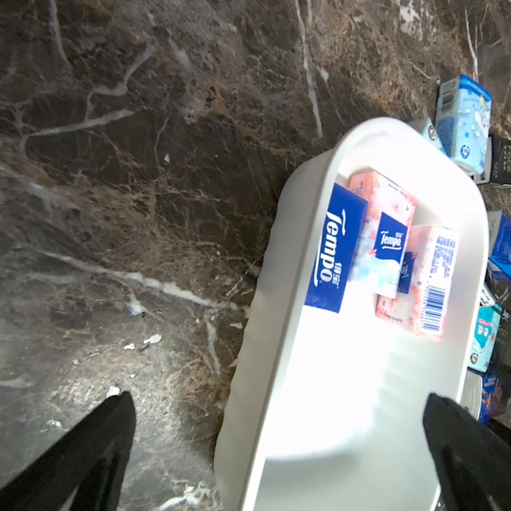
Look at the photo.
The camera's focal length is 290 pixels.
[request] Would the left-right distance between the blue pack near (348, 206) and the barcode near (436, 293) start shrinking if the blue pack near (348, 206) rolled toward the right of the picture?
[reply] Yes
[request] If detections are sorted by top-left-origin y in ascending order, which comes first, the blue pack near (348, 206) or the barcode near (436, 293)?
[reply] The blue pack
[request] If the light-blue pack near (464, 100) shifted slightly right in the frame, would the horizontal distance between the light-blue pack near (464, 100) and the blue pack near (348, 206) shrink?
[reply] No
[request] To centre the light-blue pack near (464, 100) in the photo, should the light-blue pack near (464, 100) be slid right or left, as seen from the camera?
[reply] Left
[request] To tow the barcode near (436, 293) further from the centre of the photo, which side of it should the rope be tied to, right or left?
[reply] Right
